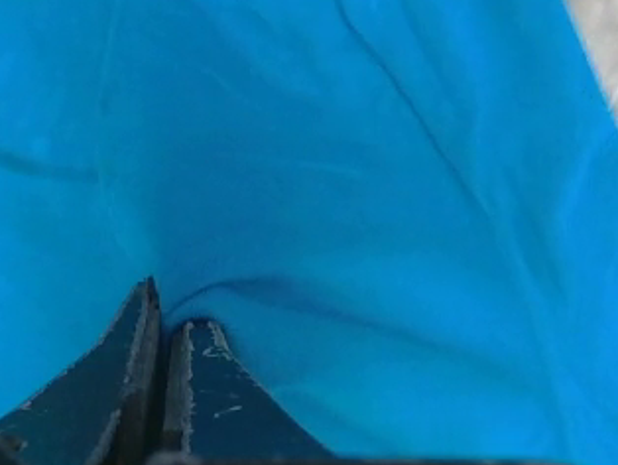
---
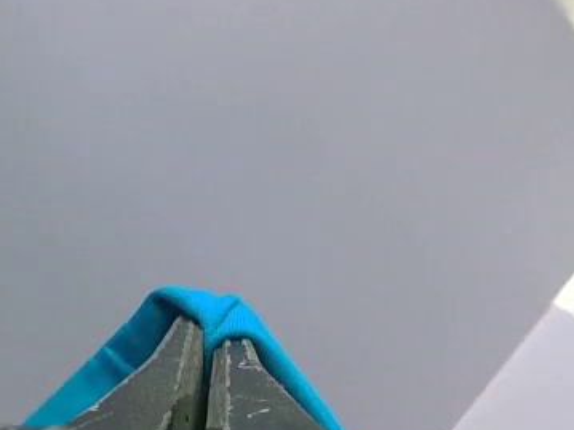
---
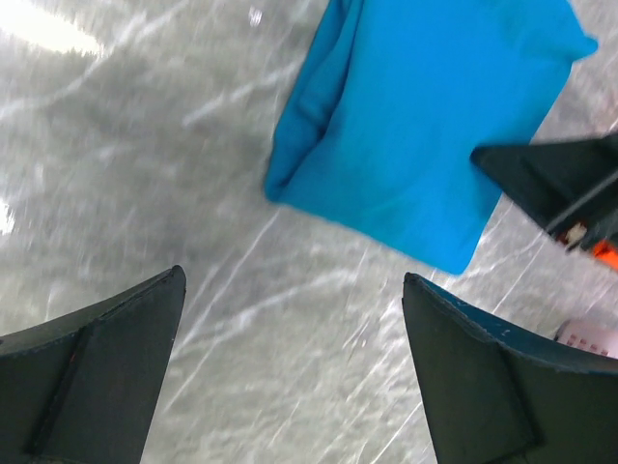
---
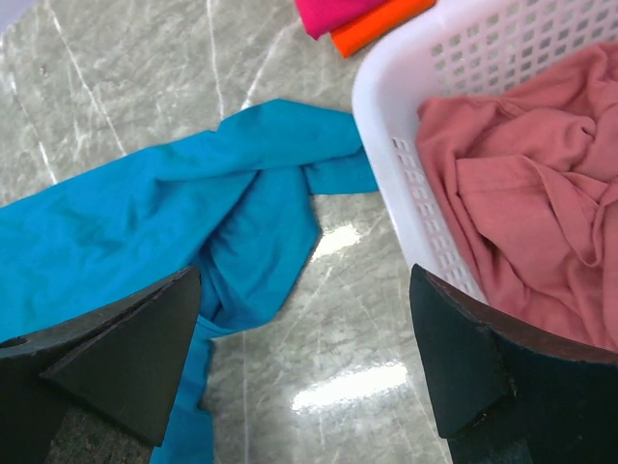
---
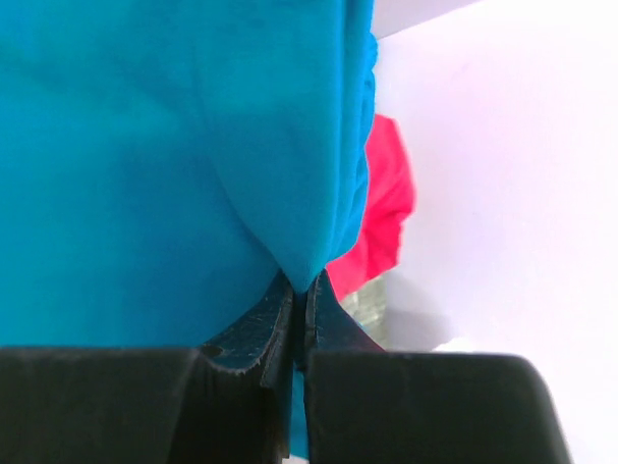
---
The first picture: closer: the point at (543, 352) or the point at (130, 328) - The point at (130, 328)
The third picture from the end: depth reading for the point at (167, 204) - 0.20 metres
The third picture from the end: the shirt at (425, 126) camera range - 0.26 metres
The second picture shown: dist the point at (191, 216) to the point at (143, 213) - 0.07 metres
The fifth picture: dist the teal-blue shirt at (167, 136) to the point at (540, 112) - 0.38 metres
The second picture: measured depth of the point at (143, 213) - 0.83 metres
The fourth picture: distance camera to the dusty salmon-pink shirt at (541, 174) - 0.22 metres
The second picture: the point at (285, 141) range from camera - 0.87 metres
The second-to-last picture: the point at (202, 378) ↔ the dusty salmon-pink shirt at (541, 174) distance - 0.33 metres
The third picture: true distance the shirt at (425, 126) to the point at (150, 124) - 0.17 metres
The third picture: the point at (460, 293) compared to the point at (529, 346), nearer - The point at (529, 346)
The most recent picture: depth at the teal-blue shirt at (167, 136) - 0.14 metres
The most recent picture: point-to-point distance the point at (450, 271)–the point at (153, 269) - 0.39 metres
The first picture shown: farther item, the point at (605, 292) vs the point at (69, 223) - The point at (605, 292)
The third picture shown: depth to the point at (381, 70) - 0.23 metres
